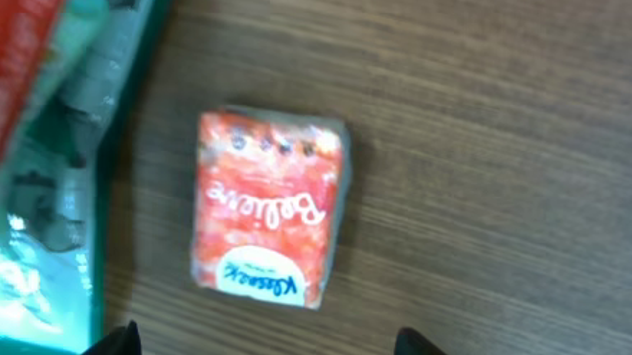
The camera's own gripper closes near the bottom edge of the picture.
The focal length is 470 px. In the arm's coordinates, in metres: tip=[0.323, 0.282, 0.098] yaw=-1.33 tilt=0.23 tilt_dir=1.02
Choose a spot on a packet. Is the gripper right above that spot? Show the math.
Packet: pixel (275, 155)
Spot straight below the gripper: (302, 216)
Error right in the image ~ -0.010 m
Error up in the image ~ 0.023 m
Image right, in the arm's axes = (cos(yaw), sin(yaw)) = (cos(-1.33), sin(-1.33)) = (0.238, -0.971)
Image up, in the arm's axes = (-sin(yaw), cos(yaw)) = (0.971, 0.238)
Move = error right * image right + error up * image up = -0.010 * (0.238, -0.971) + 0.023 * (0.971, 0.238) = (0.020, 0.015) m
Target = tip + move = (0.323, 0.282) + (0.020, 0.015) = (0.343, 0.297) m
Length of the move = sqrt(0.020**2 + 0.015**2) = 0.025 m
Lined up (within 0.02 m)? 0.025 >= 0.02, so no
